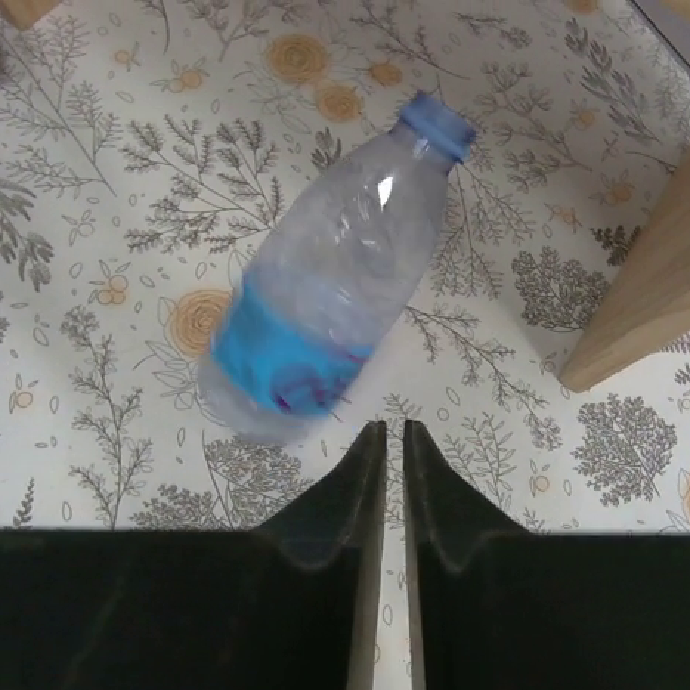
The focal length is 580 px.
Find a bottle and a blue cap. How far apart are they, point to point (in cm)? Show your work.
Bottle: at (334, 274), depth ≈ 22.9 cm
Blue cap: at (423, 114), depth ≈ 22.4 cm
Difference in the image plane ≈ 7.0 cm
Depth difference = 22.9 − 22.4 = 0.5 cm
Distance = √(difference in the image plane² + depth difference²) = √(7.0² + 0.5²) = 7.0 cm
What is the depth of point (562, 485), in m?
0.302
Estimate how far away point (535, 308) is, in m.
0.331
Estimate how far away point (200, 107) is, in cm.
33.9
